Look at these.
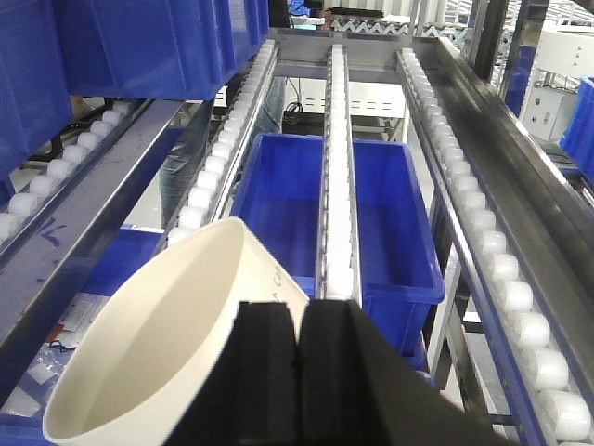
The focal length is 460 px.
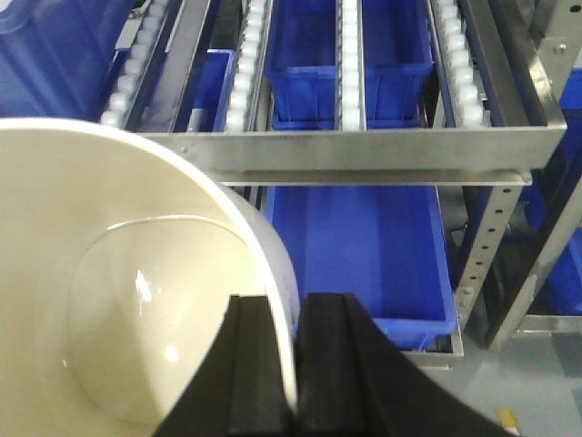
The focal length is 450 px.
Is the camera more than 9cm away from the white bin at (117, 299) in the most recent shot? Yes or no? yes
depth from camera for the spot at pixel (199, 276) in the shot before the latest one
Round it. 32cm
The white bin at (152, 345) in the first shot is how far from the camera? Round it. 31cm
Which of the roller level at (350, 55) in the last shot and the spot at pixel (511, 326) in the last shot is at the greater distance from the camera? the spot at pixel (511, 326) in the last shot
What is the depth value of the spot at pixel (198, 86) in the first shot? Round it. 60cm
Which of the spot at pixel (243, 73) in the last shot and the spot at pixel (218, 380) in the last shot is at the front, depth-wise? the spot at pixel (218, 380) in the last shot
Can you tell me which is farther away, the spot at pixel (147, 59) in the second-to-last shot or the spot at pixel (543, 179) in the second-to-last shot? the spot at pixel (147, 59) in the second-to-last shot
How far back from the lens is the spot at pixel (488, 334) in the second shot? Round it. 106cm
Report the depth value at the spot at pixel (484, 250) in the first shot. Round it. 44cm
